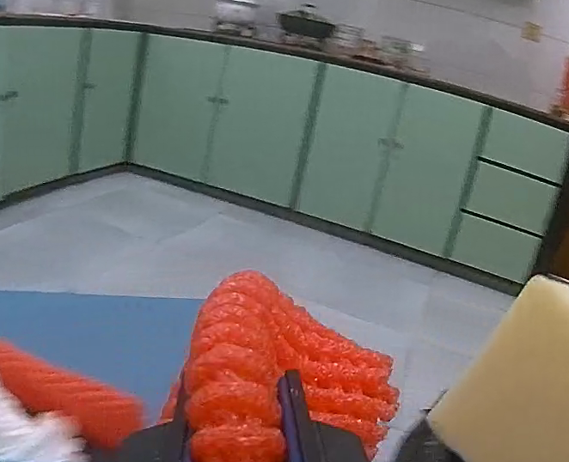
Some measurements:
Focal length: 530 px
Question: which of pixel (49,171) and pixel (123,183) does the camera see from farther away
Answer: Pixel (123,183), it's more distant.

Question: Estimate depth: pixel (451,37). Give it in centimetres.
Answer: Depth: 239 centimetres.

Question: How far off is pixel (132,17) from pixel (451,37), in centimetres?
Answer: Best guess: 188 centimetres.

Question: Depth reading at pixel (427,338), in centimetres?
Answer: Pixel (427,338) sits about 162 centimetres away.

